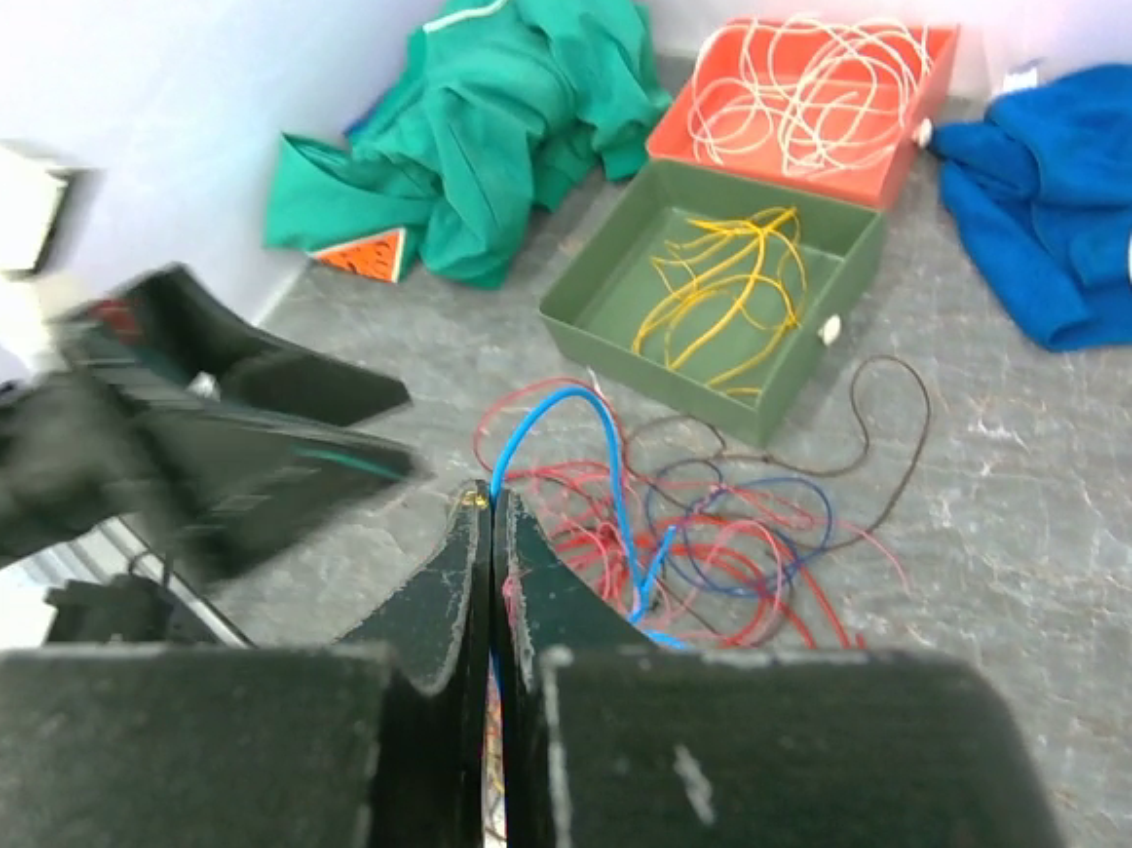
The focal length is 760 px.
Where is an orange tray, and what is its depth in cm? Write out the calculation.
Position in the image: (862, 108)
Opposite edges: (697, 67), (921, 119)
Apparent size = √((921 - 697)² + (119 - 67)²) = 230 px
Actual size ≈ 19.9 cm
Depth = focal length · actual size / apparent size = 760 · 19.9 / 230 = 65.8 cm
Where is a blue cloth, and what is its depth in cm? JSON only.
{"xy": [1039, 174], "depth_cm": 53.4}
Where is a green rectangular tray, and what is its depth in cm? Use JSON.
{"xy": [593, 310], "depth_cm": 65.2}
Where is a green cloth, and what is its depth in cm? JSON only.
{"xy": [532, 86], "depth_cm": 64.7}
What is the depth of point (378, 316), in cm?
74.2
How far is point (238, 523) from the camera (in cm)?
25.8
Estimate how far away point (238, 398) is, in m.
0.34
